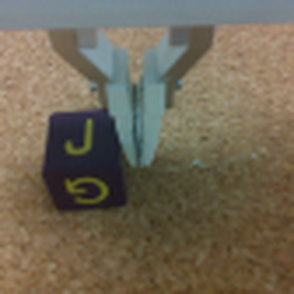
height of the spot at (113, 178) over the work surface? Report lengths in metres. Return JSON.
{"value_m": 0.024}
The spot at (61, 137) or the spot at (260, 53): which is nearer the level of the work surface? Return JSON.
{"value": "spot at (260, 53)"}
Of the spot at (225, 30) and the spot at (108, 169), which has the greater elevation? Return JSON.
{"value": "spot at (108, 169)"}
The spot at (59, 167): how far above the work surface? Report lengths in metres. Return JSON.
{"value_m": 0.033}
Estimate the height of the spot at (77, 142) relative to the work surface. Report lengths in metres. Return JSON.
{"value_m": 0.034}
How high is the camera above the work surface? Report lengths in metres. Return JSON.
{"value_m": 0.161}
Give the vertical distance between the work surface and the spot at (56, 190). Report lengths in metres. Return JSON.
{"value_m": 0.019}
